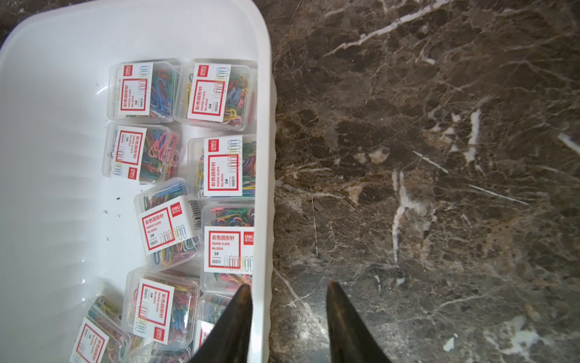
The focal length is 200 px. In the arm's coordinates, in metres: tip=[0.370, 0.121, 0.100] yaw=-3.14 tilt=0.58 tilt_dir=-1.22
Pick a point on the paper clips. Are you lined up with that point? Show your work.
Paper clips: pixel (223, 166)
Where the gripper would land: (311, 249)
Error right in the image ≈ -0.070 m
Error up in the image ≈ 0.067 m
Image right, in the arm's axes = (cos(yaw), sin(yaw)) = (cos(-3.14), sin(-3.14)) = (-1.000, -0.002)
Image up, in the arm's axes = (-sin(yaw), cos(yaw)) = (0.002, -1.000)
Move = error right × image right + error up × image up = -0.070 × (-1.000, -0.002) + 0.067 × (0.002, -1.000) = (0.070, -0.067) m
Goal = tip + move = (0.370, 0.121) + (0.070, -0.067) = (0.440, 0.054) m
Distance to move = √(0.070² + (-0.067)²) = 0.097 m
Lined up (within 0.02 m)? 0.097 ≥ 0.02, so no
